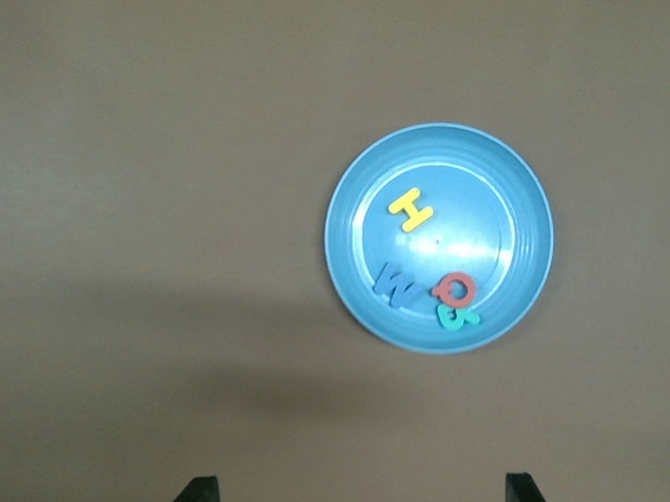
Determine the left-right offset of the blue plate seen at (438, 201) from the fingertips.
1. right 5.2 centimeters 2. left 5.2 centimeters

1

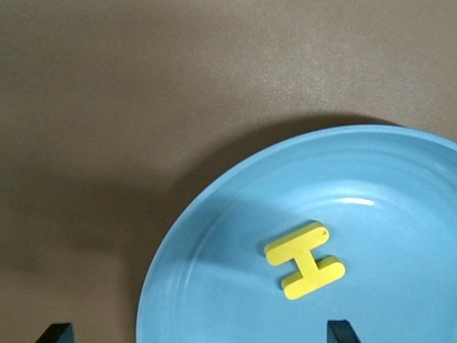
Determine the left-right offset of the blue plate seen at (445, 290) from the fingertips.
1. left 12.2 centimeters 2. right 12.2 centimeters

2

